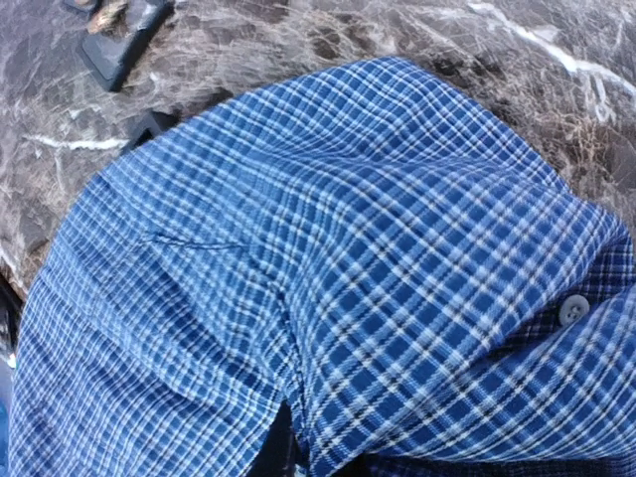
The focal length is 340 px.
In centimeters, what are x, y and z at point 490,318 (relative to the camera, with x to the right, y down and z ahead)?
(3.8, 1.7, 6.4)

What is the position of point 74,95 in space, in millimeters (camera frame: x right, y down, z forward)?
(-185, -113, 208)

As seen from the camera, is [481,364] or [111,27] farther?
[111,27]

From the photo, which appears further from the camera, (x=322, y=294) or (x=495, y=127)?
(x=495, y=127)

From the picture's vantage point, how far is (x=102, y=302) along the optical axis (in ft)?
0.43

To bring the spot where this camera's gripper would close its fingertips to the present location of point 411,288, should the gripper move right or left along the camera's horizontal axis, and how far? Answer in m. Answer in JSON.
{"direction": "right", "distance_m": 0.022}

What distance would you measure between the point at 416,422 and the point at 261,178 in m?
0.09

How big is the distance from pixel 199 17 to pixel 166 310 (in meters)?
0.16

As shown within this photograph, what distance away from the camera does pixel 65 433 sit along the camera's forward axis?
11.9 centimetres

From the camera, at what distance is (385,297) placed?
2.85 inches

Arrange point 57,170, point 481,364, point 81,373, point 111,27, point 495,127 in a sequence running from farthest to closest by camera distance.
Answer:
point 57,170 → point 111,27 → point 81,373 → point 495,127 → point 481,364

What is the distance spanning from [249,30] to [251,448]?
189mm

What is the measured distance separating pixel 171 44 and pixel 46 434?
0.23 m

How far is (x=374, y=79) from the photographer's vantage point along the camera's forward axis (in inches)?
4.52

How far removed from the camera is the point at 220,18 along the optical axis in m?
0.16

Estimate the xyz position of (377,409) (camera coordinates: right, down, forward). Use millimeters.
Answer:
(14, 35, 62)

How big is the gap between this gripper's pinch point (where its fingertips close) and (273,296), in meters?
0.04

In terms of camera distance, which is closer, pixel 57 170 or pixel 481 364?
pixel 481 364

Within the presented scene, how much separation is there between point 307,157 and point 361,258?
0.04 metres

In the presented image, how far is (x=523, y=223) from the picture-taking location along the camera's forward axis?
0.231 feet

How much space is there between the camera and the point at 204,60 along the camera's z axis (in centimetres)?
16.4

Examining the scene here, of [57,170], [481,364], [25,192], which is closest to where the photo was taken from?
[481,364]

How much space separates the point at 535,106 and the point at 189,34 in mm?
184

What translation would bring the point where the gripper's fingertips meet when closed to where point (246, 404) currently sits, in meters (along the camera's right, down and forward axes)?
(-0.022, 0.005, 0.013)

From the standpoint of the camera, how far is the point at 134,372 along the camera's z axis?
121 mm

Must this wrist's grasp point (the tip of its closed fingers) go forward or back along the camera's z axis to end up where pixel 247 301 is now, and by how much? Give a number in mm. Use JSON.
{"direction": "forward", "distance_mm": 18}

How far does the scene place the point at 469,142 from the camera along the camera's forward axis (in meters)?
0.10
